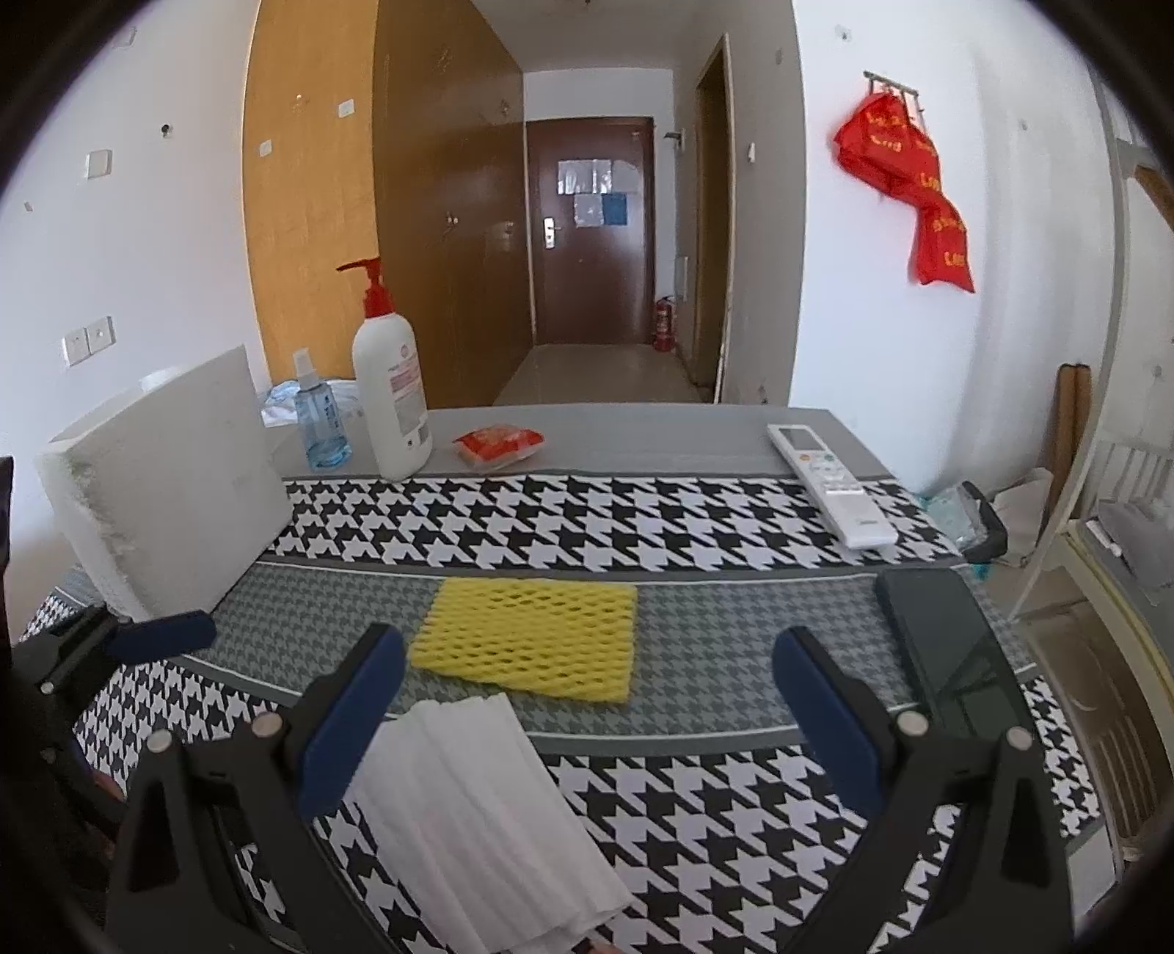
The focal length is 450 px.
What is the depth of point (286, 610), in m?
0.247
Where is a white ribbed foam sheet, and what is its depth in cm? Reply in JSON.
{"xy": [478, 815], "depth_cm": 14.8}
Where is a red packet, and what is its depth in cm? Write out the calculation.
Position in the image: (500, 445)
Endpoints: (457, 455), (544, 438)
Size in pixels = sqrt((544 - 457)^2 + (455 - 438)^2) = 89 px
Actual size ≈ 8.3 cm
Depth = focal length * actual size / size in pixels = 450 * 8.3 / 89 = 42.0 cm
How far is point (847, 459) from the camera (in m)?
0.396
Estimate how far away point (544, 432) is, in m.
0.457
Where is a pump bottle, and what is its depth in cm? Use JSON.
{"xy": [389, 397], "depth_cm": 34.6}
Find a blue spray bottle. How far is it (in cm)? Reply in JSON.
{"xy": [320, 419], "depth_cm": 39.3}
